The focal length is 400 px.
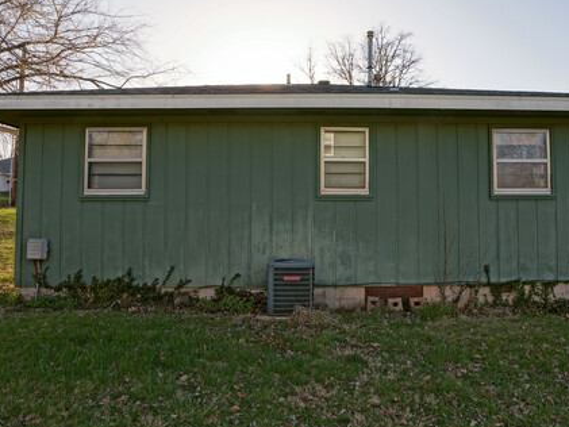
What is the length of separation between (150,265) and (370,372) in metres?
3.47

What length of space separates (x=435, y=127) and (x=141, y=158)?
13.8ft

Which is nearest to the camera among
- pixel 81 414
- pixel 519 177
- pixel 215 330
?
pixel 81 414

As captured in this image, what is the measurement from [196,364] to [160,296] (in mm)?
2193

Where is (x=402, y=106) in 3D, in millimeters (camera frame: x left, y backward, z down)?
(-1543, -5081, -1407)

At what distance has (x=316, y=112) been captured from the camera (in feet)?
18.1

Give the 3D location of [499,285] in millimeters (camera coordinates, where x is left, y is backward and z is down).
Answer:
(-3063, -5555, 1023)

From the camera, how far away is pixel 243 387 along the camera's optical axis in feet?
11.2

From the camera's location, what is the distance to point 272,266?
531cm

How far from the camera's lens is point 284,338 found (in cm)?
441

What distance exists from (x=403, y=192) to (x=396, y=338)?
6.86ft

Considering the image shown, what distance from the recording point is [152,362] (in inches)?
149

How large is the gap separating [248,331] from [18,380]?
6.68 ft

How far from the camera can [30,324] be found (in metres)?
4.75

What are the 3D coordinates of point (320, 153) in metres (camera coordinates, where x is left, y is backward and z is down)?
(-0.53, -5.66, -0.86)

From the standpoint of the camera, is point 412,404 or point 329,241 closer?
point 412,404

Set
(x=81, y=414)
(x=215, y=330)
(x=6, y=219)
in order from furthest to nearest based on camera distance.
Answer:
1. (x=6, y=219)
2. (x=215, y=330)
3. (x=81, y=414)

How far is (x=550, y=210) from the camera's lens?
5.55m

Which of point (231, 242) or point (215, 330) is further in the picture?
point (231, 242)

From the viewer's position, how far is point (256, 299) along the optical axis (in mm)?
5686

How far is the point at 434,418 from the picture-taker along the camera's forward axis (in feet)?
9.57

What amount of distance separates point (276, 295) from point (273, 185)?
4.91 feet

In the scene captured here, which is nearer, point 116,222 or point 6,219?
point 116,222
